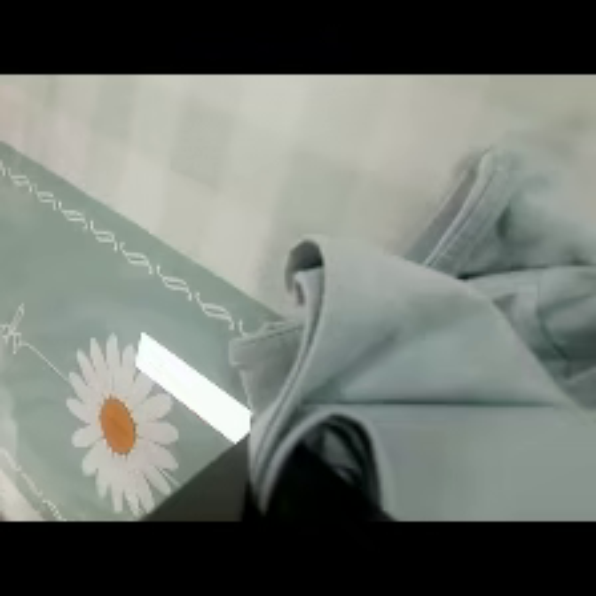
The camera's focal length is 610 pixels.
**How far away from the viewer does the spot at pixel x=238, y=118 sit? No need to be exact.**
31 centimeters.

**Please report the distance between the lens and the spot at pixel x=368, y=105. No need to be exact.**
26 centimeters.

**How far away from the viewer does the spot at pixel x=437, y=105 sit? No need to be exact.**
24 centimeters.

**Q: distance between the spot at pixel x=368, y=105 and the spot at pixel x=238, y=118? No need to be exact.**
8 centimeters.

